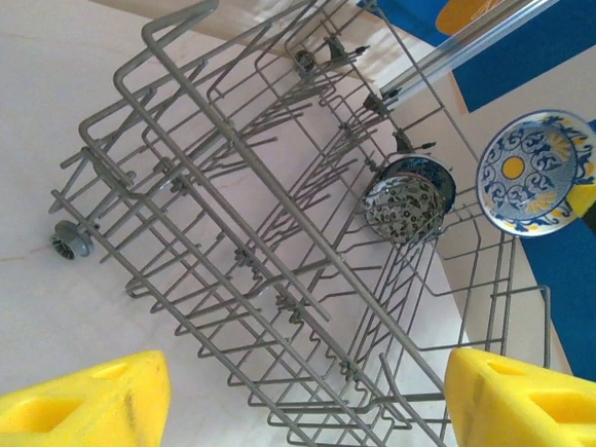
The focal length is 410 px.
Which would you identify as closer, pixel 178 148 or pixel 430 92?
pixel 178 148

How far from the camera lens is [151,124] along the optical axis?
208 mm

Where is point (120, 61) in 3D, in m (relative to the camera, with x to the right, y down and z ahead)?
(-0.198, -0.182, 0.449)

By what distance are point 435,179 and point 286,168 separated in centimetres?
22.2

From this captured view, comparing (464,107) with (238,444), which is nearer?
(238,444)

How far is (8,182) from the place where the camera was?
337 millimetres

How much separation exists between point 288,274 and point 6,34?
0.367 meters

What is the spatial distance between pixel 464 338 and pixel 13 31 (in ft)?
2.555

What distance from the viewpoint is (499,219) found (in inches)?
15.14

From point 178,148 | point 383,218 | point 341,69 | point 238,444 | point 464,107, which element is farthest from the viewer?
point 464,107

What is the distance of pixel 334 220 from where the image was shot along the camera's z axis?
1.845ft

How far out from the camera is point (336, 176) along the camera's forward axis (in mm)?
582

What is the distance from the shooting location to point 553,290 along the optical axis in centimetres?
70.1

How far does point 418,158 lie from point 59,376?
51.1 cm

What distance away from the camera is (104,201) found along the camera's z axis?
10.29 inches

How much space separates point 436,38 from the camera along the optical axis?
748 mm

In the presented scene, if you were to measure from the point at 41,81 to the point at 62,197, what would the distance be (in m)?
0.173

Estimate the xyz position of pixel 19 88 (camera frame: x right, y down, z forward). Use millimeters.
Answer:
(-256, -124, 367)

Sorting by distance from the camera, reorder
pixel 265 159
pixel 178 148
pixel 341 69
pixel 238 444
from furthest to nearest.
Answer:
1. pixel 341 69
2. pixel 265 159
3. pixel 238 444
4. pixel 178 148

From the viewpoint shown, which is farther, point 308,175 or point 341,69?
point 341,69

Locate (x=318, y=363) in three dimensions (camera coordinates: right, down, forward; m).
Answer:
(0.023, 0.161, 0.467)

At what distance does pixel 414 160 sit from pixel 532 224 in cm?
24.5

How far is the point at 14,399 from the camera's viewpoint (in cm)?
7.0
